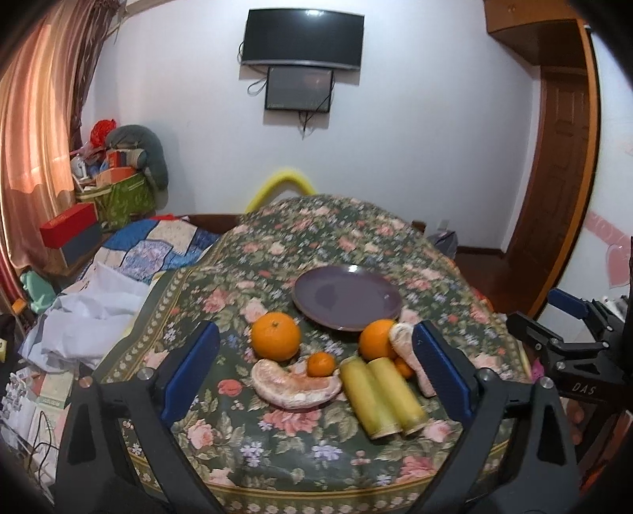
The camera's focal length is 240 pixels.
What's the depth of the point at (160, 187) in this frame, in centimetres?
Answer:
~139.9 cm
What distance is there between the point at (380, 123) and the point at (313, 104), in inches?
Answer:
~18.2 in
